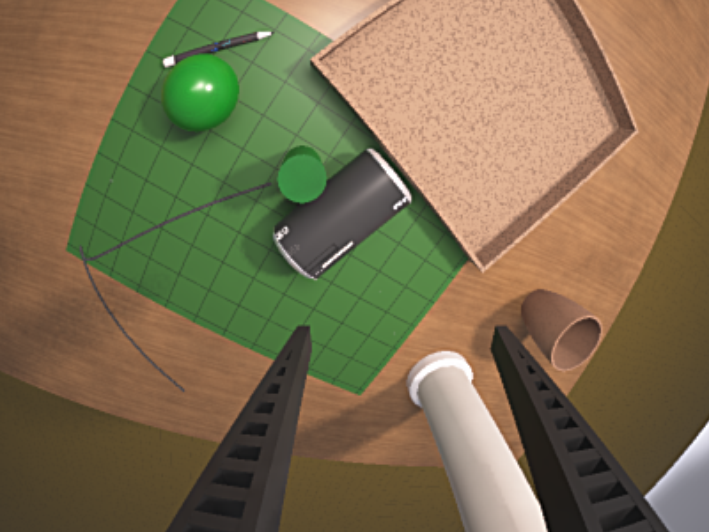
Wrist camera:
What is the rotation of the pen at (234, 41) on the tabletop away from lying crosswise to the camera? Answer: 10 degrees
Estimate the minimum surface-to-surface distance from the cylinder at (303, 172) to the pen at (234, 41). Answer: 11.3 centimeters
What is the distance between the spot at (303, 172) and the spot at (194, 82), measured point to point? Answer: 11.8 centimeters
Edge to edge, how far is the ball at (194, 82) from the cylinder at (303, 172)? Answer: 6.4 centimeters
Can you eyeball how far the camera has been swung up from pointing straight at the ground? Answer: 24 degrees
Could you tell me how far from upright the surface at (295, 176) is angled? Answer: 90 degrees
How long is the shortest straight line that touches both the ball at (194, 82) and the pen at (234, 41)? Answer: 1.4 centimeters
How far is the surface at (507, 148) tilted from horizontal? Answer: 0 degrees
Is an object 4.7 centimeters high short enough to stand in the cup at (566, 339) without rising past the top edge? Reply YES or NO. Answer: YES
